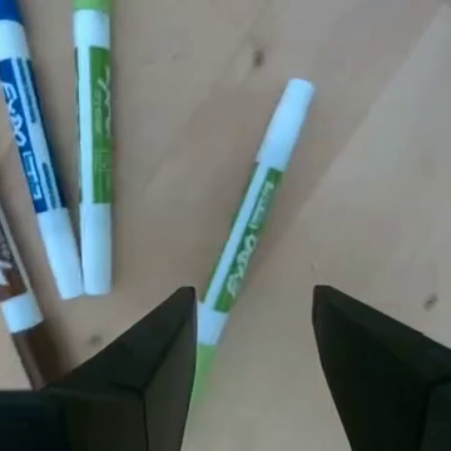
Pick the item nearer the photo's right edge: the blue marker at column 1, row 19 or the green-and-white marker at column 97, row 177?
[A] the blue marker [B] the green-and-white marker
[B]
If the robot shifts sideways to the camera's left, does it go away from or toward the blue marker at column 1, row 19?
[A] away from [B] toward
[B]
In a coordinate system for this image where y increases upward, would the green-and-white marker at column 97, row 177 get a lower y value than the blue marker at column 1, row 19?
[A] yes [B] no
[A]
